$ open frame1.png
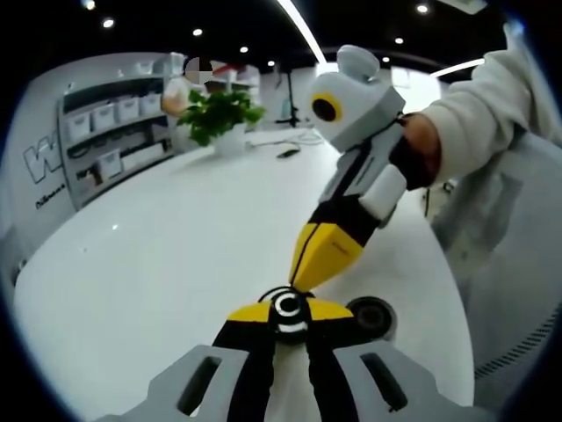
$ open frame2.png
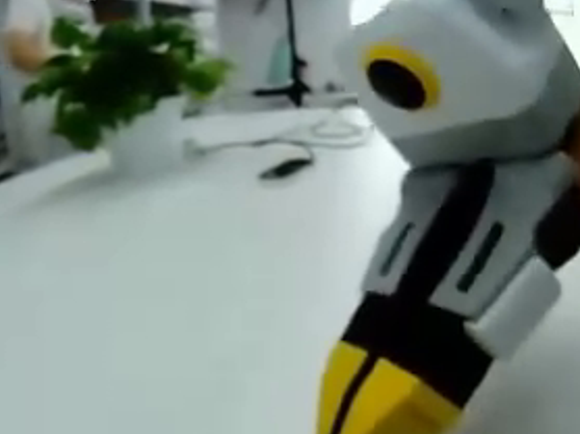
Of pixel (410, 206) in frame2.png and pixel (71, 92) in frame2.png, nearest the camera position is pixel (410, 206) in frame2.png.
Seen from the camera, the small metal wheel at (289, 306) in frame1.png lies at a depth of 12.3 cm.
